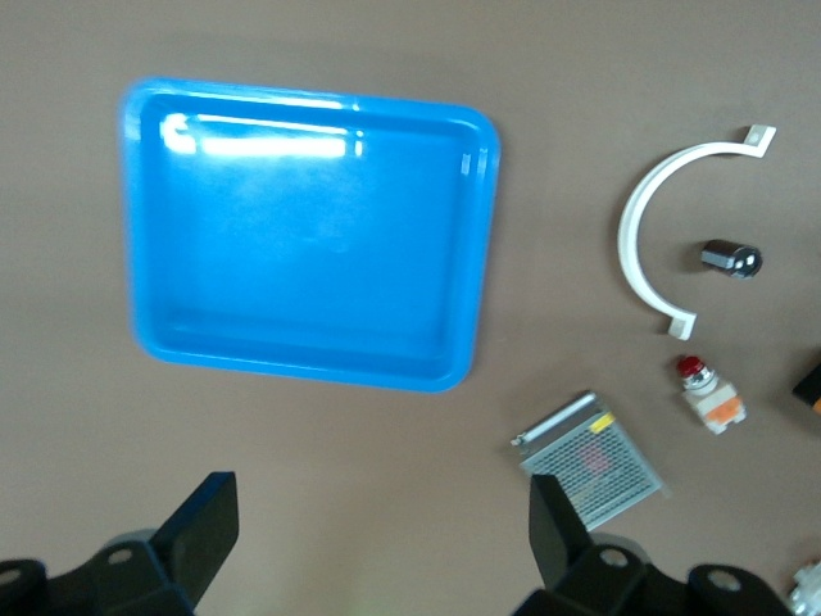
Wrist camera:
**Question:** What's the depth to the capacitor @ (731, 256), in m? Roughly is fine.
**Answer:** From the lens, the capacitor @ (731, 256) is about 0.43 meters away.

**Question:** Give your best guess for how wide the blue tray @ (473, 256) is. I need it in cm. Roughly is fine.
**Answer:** The blue tray @ (473, 256) measures 34 centimeters across.

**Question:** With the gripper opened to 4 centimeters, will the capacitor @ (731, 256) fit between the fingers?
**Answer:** yes

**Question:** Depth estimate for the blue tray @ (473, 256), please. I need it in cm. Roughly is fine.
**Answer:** Relative to the camera, the blue tray @ (473, 256) sits at a depth of 46 centimeters.

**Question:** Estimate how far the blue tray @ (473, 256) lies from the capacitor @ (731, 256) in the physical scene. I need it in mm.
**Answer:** Going straight from the capacitor @ (731, 256) to the blue tray @ (473, 256) covers 223 millimeters.

